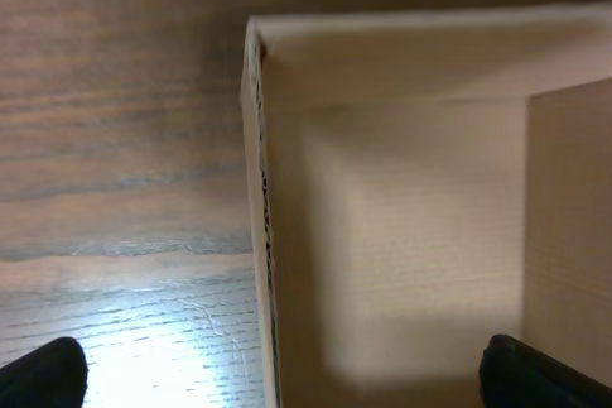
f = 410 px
**Question:** What does the arm have to do, in the gripper's frame, to bring its fingertips to the box at pixel (466, 134)? Use meters. Digits only. Positive means right and up and forward.
**Answer:** +0.086, +0.028, +0.117

